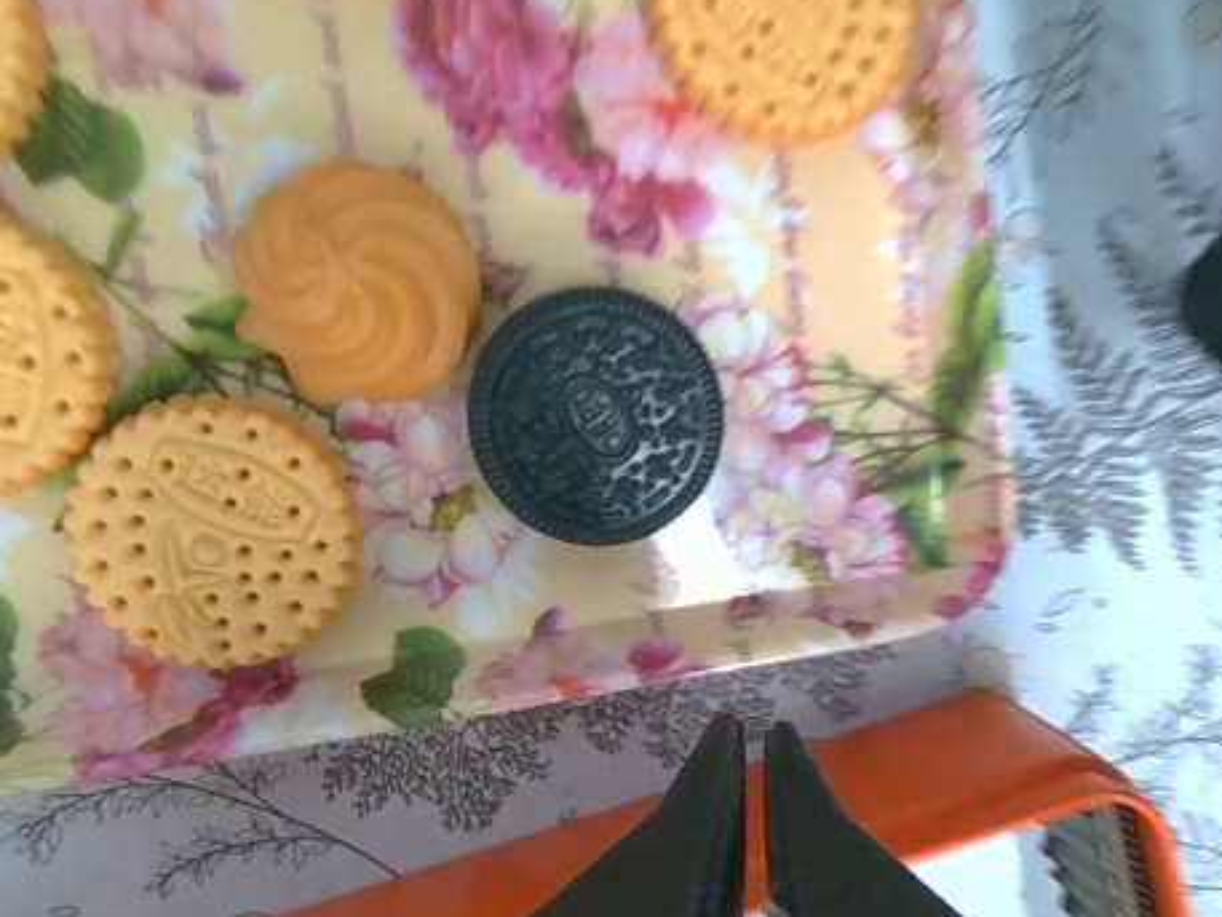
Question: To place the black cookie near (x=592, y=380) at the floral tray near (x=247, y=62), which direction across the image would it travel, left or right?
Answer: Left

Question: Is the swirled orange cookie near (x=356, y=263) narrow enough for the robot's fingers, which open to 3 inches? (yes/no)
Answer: Yes

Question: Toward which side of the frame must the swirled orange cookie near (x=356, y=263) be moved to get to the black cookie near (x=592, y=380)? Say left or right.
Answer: Right

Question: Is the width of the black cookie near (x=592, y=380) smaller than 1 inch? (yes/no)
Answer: No

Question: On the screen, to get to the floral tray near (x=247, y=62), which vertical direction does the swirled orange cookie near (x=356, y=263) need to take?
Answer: Up

